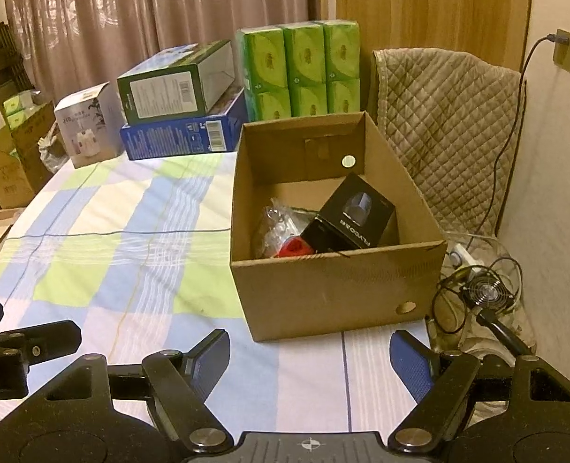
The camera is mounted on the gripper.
<question>Distance from point (558,26) to the black box seen at (356,221) (cm)?</question>
<answer>70.7cm.</answer>
<question>When you look at this photo, can you tell me which of the two, point (437,336) or point (51,301), is positioned farther away from the camera that took it?</question>
<answer>Point (437,336).</answer>
<question>Point (119,81) or the black box seen at (356,221): which one is nearer the camera?</question>
<answer>The black box seen at (356,221).</answer>
<question>Range to point (462,197) (cm)?</question>
<answer>89.4cm.</answer>
